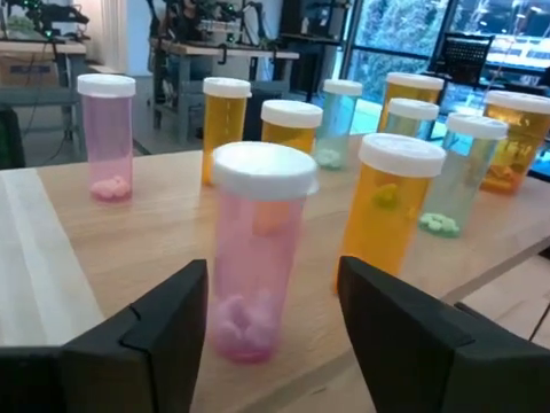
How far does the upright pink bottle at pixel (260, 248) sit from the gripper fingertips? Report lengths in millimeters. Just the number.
11

